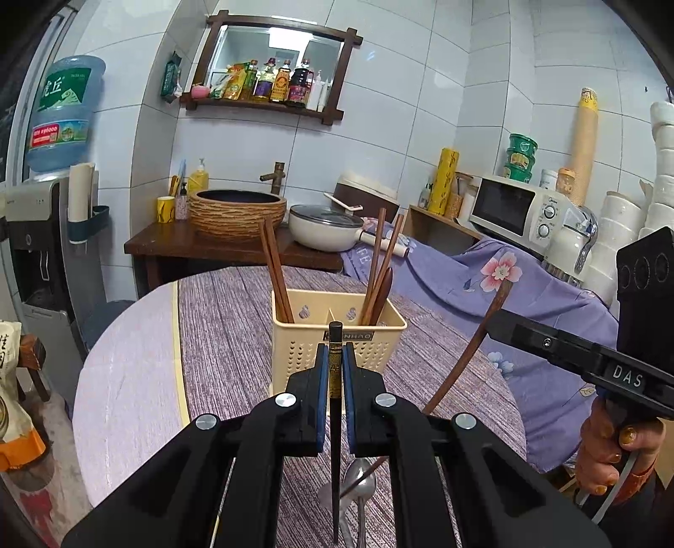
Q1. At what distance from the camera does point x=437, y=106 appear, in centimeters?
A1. 113.5 centimeters

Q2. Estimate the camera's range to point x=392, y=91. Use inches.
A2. 41.5 inches

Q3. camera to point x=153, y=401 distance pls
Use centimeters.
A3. 25.2 centimeters

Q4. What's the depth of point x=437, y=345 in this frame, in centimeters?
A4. 52.3 centimeters

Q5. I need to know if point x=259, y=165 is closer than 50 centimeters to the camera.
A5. no

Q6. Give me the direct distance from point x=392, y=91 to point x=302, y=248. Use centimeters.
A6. 98.1 centimeters

